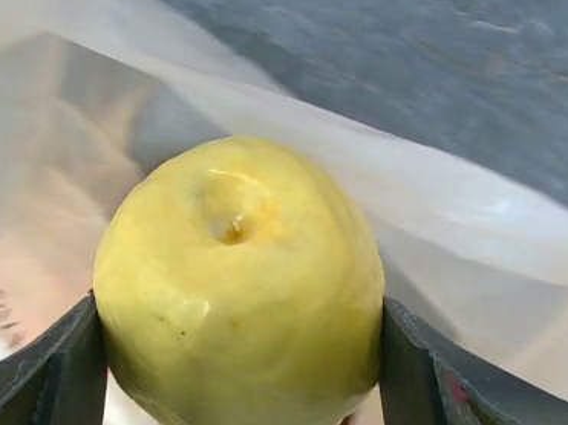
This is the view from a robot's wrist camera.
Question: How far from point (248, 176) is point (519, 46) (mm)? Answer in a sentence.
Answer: That's roughly 397 millimeters.

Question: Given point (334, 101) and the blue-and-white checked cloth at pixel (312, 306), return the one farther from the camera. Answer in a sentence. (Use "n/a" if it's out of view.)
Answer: n/a

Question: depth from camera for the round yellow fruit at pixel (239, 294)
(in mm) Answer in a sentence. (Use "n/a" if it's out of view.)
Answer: It's about 118 millimeters away.

